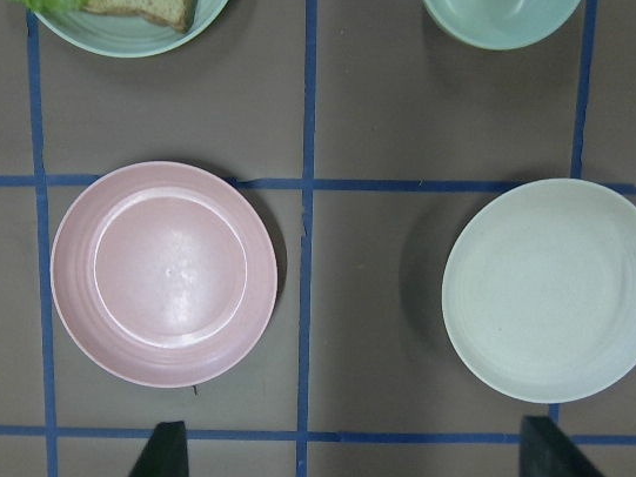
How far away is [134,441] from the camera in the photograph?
20.79 inches

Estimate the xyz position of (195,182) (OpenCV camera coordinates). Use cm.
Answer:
(-10.9, -5.0, 48.4)

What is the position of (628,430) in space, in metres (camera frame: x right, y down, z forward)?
(0.301, 0.187, 0.535)

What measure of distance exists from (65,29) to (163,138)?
0.12 m

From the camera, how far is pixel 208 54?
0.48 meters

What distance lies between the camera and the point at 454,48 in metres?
0.49

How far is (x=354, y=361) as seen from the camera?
1.711ft

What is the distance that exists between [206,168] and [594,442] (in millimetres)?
456

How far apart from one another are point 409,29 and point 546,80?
131mm

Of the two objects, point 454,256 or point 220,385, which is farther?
point 220,385

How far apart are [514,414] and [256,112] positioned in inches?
14.82

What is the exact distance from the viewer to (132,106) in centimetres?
48.7

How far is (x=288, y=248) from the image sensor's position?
1.664 feet

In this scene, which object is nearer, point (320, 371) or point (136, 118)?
point (136, 118)

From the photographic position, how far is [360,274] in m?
0.51

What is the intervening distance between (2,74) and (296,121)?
266 mm

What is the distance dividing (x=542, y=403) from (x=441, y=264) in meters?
0.17

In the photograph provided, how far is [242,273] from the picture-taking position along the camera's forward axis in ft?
1.66

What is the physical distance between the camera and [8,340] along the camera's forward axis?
0.51 m

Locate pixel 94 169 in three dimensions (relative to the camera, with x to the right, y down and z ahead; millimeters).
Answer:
(-204, -63, 494)

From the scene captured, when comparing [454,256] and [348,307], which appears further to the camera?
[348,307]
